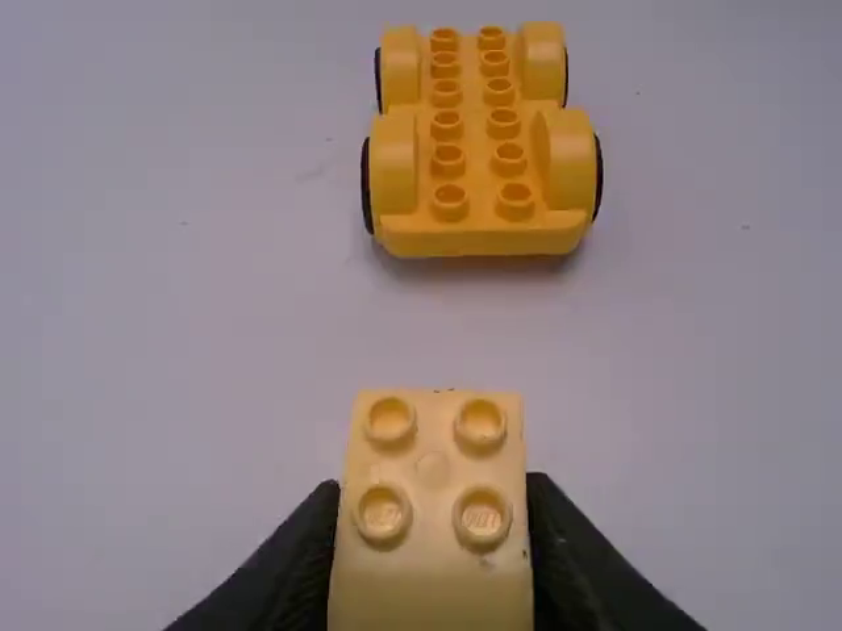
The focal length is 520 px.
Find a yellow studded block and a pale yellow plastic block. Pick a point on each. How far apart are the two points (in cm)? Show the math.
Yellow studded block: at (480, 167), depth ≈ 13.4 cm
Pale yellow plastic block: at (430, 555), depth ≈ 8.1 cm
Offset across the image ≈ 7.8 cm
Depth offset = 13.4 - 8.1 = 5.3 cm
Distance = √(offset across the image² + depth offset²) = √(7.8² + 5.3²) = 9.4 cm
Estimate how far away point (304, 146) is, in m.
0.177
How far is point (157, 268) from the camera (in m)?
0.146
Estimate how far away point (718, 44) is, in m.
0.208
